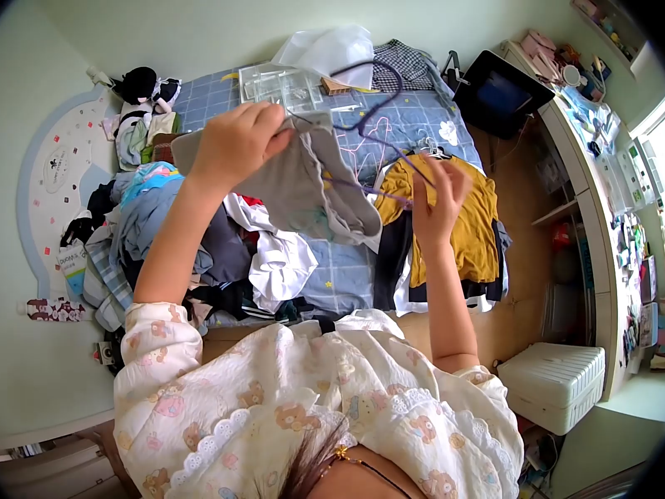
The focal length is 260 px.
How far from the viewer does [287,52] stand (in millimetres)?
1068

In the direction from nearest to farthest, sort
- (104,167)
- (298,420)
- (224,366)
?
(298,420) → (224,366) → (104,167)

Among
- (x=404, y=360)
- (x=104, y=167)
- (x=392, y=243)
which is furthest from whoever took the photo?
(x=104, y=167)

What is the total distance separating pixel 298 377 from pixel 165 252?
0.231 metres

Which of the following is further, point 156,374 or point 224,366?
point 224,366

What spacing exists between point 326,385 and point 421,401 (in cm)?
11.7

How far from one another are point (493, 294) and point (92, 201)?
2111 millimetres

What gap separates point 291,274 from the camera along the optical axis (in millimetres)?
975

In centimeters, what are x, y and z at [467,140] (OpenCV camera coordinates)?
(69.6, -55.0, 108.5)

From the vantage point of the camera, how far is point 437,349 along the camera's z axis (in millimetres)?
393

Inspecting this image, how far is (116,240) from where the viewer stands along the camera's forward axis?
74.5 centimetres

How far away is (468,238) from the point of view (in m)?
0.941

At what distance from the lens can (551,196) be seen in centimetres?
144.9

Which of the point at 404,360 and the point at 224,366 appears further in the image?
the point at 404,360

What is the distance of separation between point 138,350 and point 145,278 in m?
0.105

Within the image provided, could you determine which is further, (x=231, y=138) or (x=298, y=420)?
(x=231, y=138)

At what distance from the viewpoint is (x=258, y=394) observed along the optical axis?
237 mm

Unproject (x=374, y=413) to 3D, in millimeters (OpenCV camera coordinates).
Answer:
(43, 155, 206)

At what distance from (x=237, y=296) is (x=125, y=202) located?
1.986 ft

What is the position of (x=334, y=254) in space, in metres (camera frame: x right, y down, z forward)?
(0.007, 0.019, 0.998)

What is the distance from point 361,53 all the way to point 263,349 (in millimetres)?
1353

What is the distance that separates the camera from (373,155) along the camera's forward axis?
1.070 metres

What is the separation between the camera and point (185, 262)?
0.983ft
